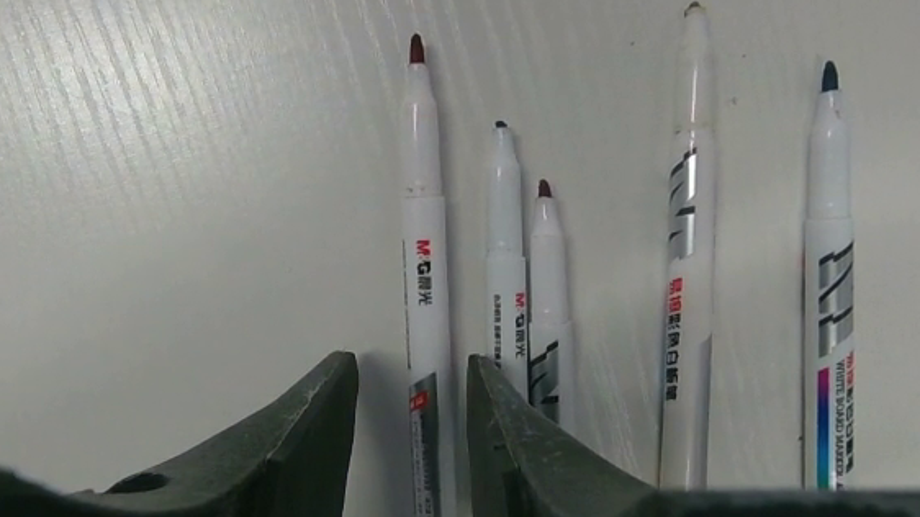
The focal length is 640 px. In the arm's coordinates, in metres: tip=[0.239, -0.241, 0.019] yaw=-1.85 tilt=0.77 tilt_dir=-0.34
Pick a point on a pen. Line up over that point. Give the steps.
Pen: at (827, 223)
Going straight down, the gripper lands at: (440, 371)
Gap right in the picture ~ 0.092 m
Gap up in the picture ~ 0.035 m
Picture right, in the arm's axes = (cos(yaw), sin(yaw)) = (cos(-1.85), sin(-1.85)) = (-0.276, -0.961)
Picture up, in the arm's axes = (-sin(yaw), cos(yaw)) = (0.961, -0.276)
Move = gap right * picture right + gap up * picture up = 0.092 * (-0.276, -0.961) + 0.035 * (0.961, -0.276) = (0.008, -0.098) m
New position = tip + move = (0.239, -0.241) + (0.008, -0.098) = (0.247, -0.339) m
Distance to move = sqrt(0.008**2 + (-0.098)**2) = 0.098 m
Lined up before the move (within 0.02 m)? 0.098 >= 0.02, so no
